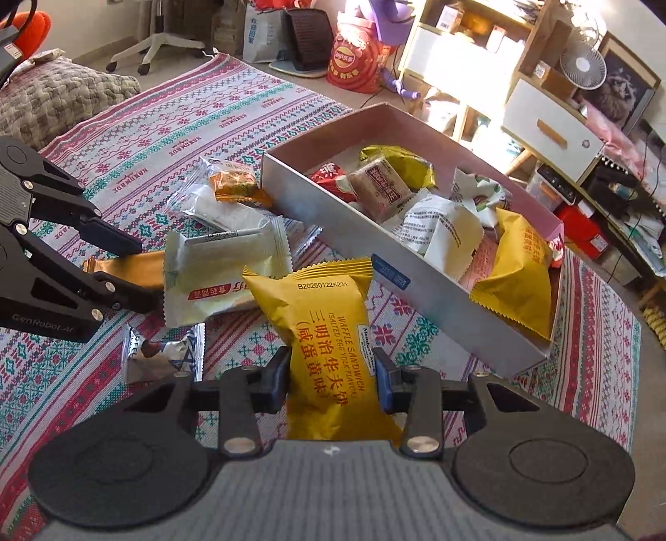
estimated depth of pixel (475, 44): 75.7 centimetres
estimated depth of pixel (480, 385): 7.9 centimetres
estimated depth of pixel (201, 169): 26.1 centimetres
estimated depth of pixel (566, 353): 23.1 centimetres
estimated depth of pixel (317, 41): 110.0 centimetres
